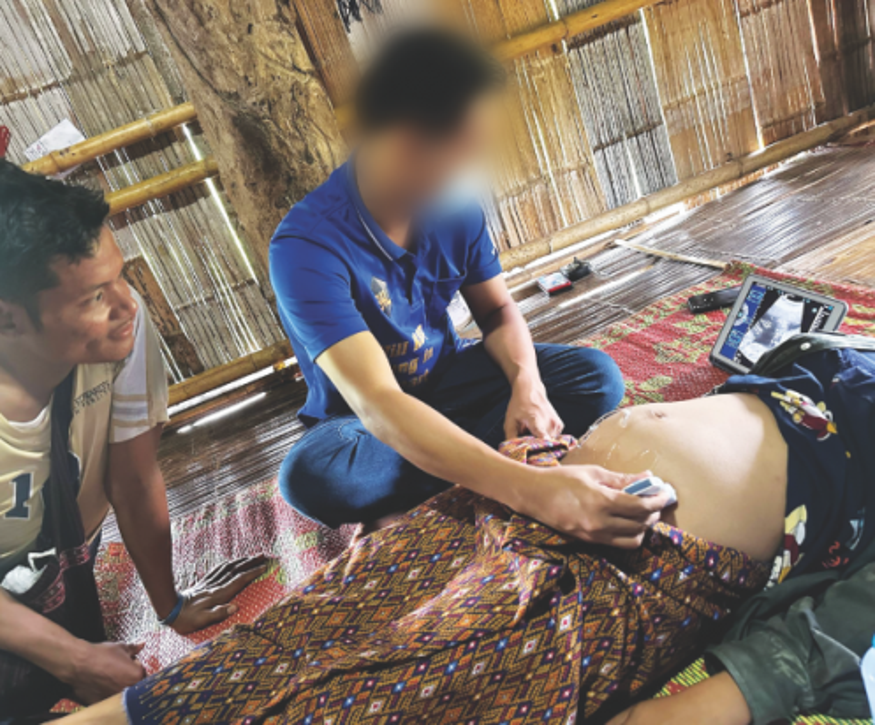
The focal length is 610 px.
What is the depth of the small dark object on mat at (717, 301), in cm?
192.7
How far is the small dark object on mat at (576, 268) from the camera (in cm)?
260.5
